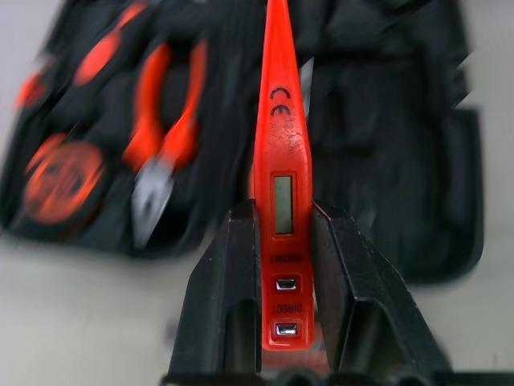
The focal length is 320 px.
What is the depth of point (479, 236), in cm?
15.5
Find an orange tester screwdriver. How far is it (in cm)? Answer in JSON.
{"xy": [283, 166], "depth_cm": 8.9}
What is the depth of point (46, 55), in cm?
22.6
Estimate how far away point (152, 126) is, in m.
0.198
